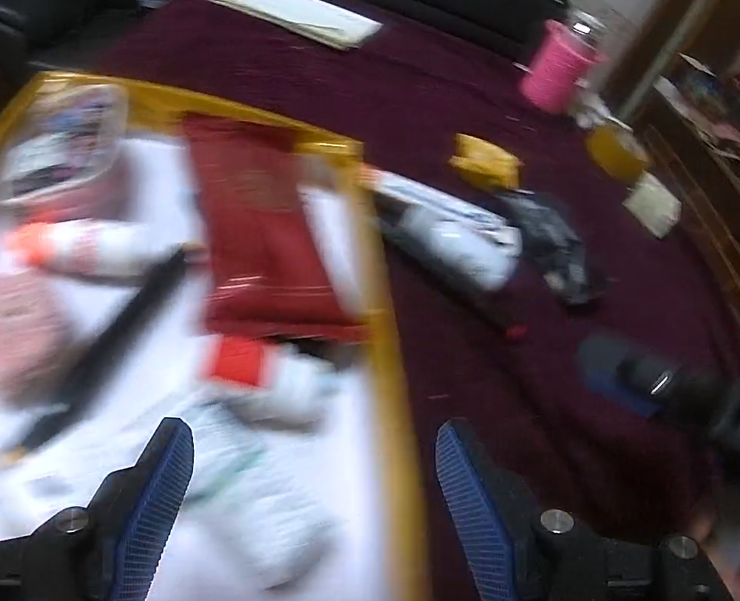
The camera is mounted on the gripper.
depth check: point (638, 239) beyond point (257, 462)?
Yes

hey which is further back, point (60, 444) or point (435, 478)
Point (435, 478)

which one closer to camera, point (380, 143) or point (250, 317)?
Point (250, 317)

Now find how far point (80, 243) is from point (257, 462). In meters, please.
0.129 meters

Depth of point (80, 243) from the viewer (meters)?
0.185 meters

